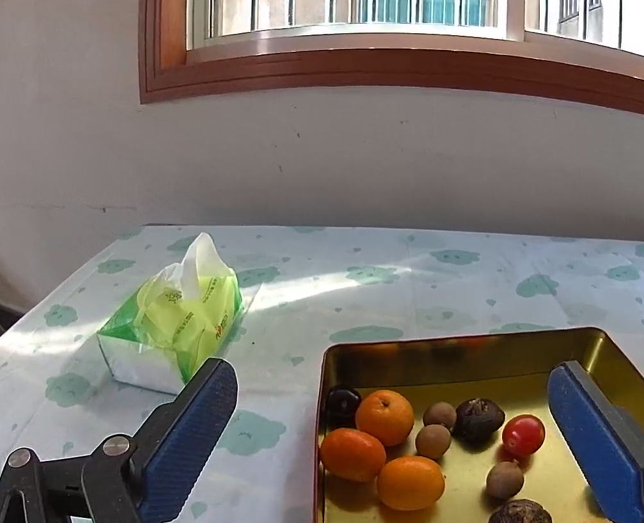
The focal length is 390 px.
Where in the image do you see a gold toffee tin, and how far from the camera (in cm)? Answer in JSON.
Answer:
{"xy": [457, 350], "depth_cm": 28.7}

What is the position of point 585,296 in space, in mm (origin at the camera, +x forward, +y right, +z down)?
(393, 312, 45)

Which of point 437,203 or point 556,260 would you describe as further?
point 437,203

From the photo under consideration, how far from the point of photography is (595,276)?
0.431 metres

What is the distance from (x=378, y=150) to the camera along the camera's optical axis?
0.674 metres

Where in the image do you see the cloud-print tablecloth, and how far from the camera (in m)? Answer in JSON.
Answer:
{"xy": [454, 277], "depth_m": 0.461}

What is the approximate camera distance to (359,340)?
0.370 metres

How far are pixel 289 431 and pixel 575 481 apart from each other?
0.210 metres

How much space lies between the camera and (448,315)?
394mm

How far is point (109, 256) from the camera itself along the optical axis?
0.569 m

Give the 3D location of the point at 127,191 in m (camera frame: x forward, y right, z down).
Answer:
(0.862, -0.477, -0.162)

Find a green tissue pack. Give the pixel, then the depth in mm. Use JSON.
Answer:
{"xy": [176, 321], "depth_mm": 318}

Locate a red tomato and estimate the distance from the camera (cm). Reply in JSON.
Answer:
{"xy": [523, 435], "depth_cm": 22.0}

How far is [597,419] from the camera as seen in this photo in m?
0.071

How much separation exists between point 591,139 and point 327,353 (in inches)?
23.95

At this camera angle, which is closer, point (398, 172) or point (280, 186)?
point (398, 172)

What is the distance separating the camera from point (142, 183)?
840 mm

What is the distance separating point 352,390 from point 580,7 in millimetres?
926

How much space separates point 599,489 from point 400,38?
73.3 centimetres

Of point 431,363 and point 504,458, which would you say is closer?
point 504,458

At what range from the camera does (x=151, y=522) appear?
0.065 m

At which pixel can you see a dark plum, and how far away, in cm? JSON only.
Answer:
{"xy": [343, 400], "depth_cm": 27.5}
